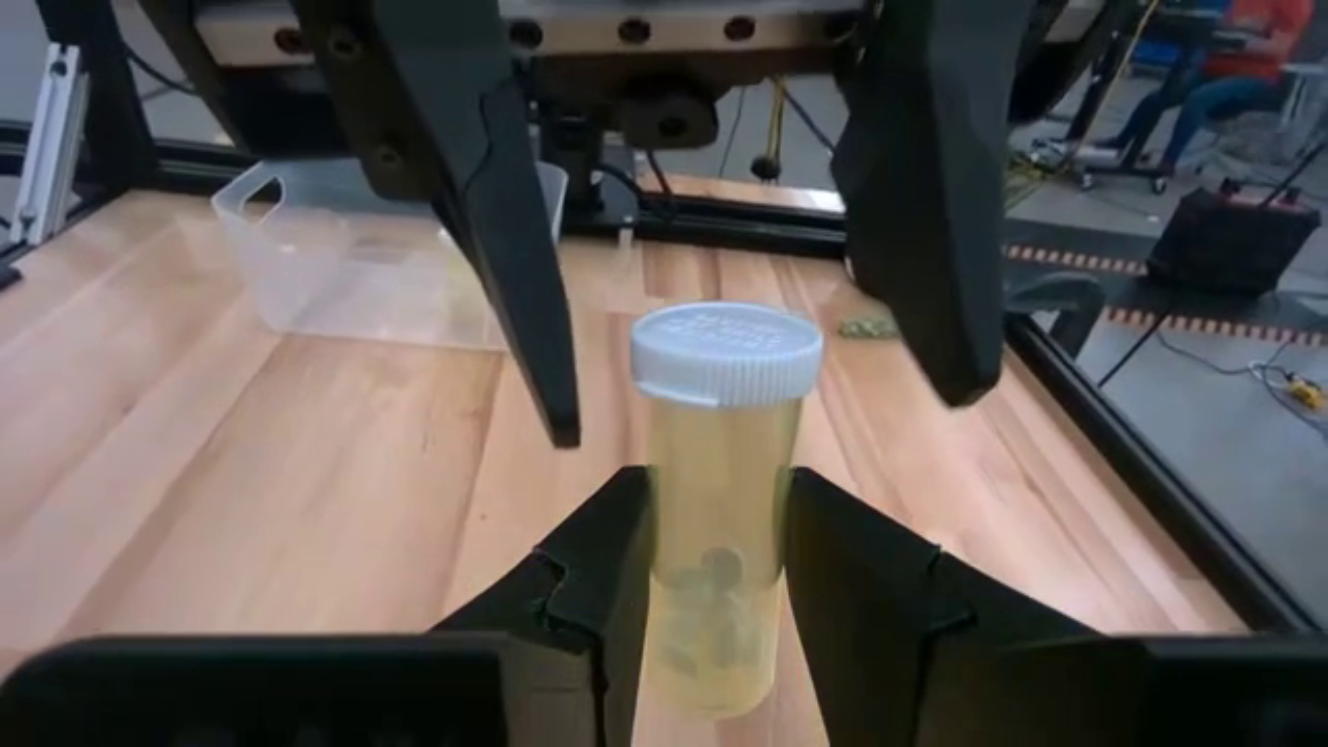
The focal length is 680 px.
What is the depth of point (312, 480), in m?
0.328
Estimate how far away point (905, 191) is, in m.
0.119
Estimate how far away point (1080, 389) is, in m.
0.467
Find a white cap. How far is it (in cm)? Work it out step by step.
Position in the image: (721, 353)
Endpoints: (631, 354), (820, 354)
Apparent span = 820 - 631 = 189 px
True span ≈ 2.6 cm
Depth = focal length * true span / apparent span = 680 * 2.6 / 189 = 9.4 cm
